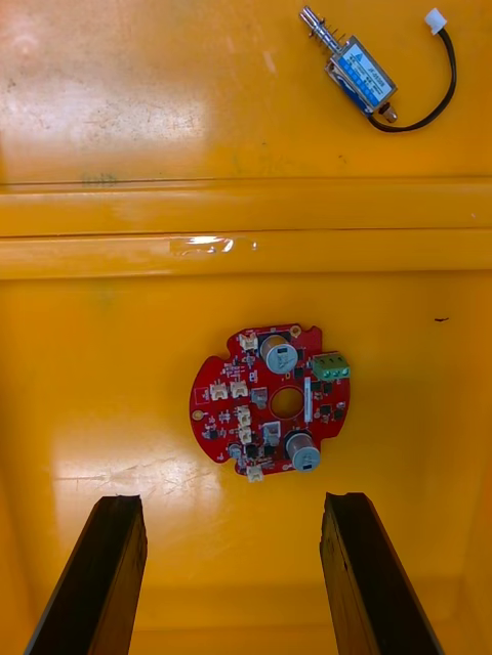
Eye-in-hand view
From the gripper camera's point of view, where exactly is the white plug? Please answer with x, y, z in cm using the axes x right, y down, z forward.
[8.8, -13.1, 17.6]
